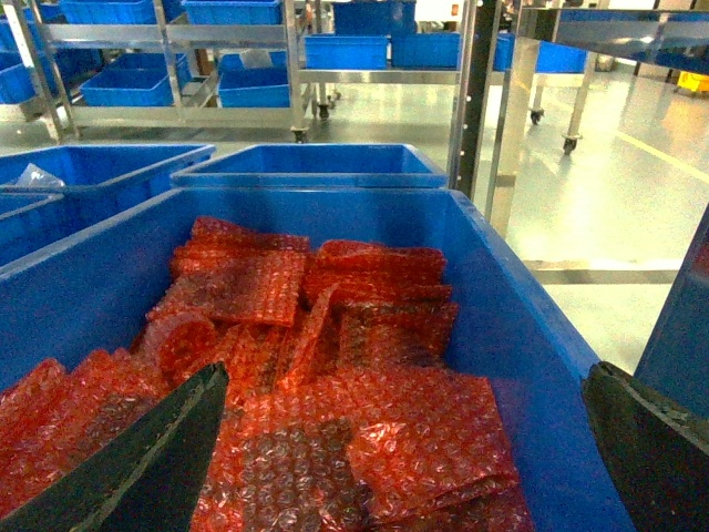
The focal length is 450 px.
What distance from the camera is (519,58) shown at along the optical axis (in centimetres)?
69.5

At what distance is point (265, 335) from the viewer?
0.38m

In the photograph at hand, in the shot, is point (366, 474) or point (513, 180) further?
point (513, 180)

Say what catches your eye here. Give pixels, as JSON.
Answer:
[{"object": "shiny floor", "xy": [620, 188]}]

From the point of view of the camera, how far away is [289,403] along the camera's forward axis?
283mm

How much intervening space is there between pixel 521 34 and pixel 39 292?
70.5cm

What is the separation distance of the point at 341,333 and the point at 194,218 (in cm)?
27.0

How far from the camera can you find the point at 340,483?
0.23m

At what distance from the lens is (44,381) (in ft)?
0.93

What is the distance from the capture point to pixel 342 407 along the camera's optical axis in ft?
0.89

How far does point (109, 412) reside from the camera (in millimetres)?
256

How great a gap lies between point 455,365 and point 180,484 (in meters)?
0.37

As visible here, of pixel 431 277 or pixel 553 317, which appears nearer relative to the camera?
pixel 553 317

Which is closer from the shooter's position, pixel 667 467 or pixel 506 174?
pixel 667 467

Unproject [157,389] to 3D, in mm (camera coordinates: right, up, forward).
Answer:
(-136, -76, 296)

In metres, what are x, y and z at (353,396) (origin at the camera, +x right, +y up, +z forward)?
(-0.005, -0.076, 0.280)

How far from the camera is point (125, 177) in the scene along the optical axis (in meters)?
0.62

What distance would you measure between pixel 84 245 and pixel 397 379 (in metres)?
0.27
